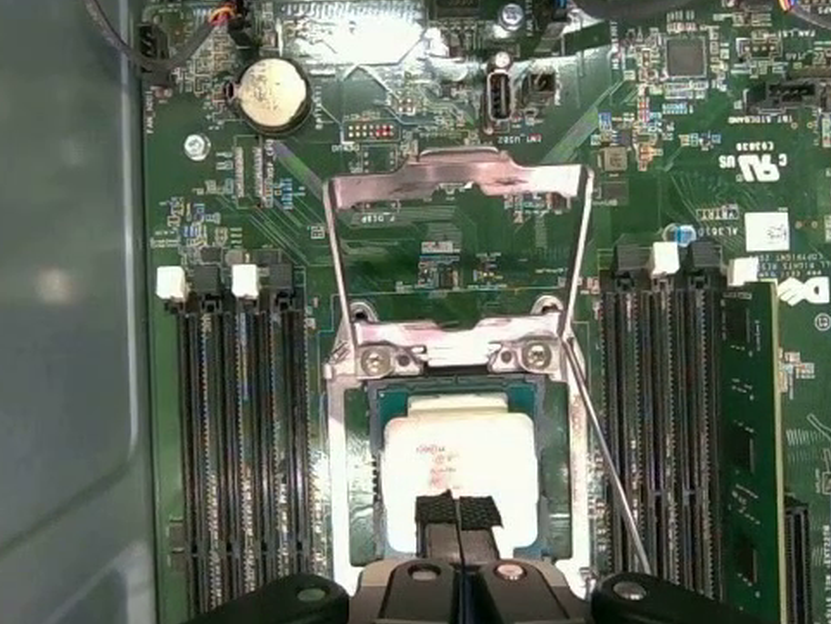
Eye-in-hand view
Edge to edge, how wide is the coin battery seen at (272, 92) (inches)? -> 0.8 inches
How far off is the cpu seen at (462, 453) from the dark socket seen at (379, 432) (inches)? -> 1.1 inches
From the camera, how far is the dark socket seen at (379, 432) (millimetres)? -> 199 millimetres
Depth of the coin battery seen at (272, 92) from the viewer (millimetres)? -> 198 millimetres
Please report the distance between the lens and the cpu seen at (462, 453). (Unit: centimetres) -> 18.5 centimetres
